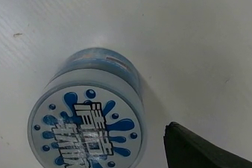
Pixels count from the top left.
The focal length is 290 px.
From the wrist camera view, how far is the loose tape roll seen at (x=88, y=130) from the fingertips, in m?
about 0.005 m
